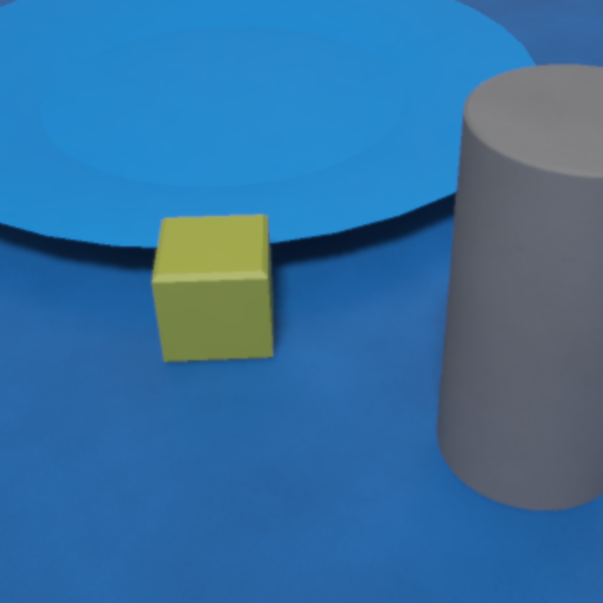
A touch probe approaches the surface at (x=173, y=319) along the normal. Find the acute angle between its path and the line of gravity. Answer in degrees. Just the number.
90

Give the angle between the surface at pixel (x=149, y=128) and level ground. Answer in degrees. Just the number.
0

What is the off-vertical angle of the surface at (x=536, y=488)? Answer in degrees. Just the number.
0

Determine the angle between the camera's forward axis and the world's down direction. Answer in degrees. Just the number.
52

